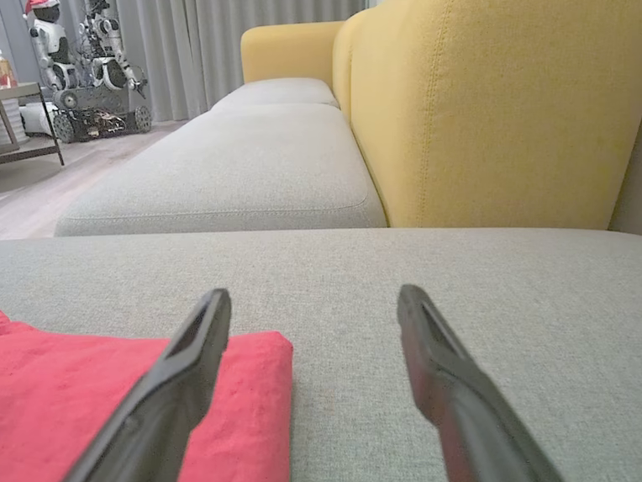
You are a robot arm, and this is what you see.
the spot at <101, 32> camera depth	3.05 meters
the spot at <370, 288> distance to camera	0.34 meters
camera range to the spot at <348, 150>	0.94 meters
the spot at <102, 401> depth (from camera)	0.19 meters
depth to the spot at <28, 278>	0.37 meters
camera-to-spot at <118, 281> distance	0.36 meters
